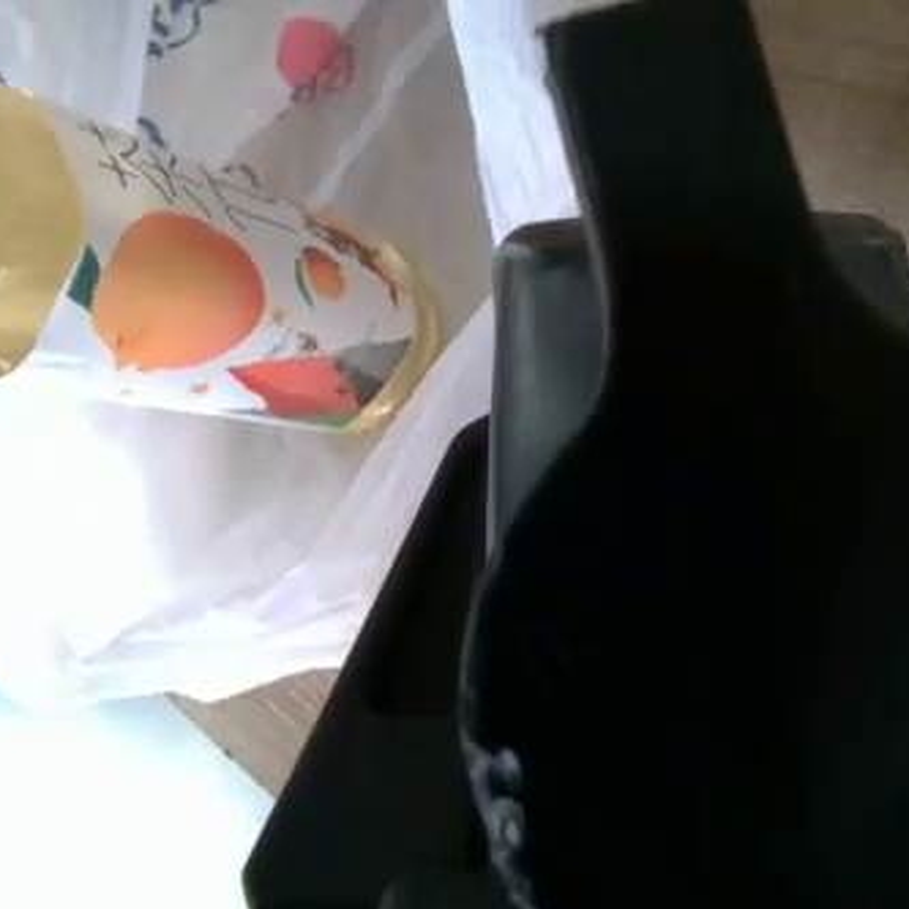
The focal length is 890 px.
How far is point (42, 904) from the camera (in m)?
1.587
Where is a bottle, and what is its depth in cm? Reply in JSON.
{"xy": [47, 255], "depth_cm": 18.9}
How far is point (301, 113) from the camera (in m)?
0.304
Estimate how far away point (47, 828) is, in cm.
160.4
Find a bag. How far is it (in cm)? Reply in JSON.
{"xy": [151, 544], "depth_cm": 30.4}
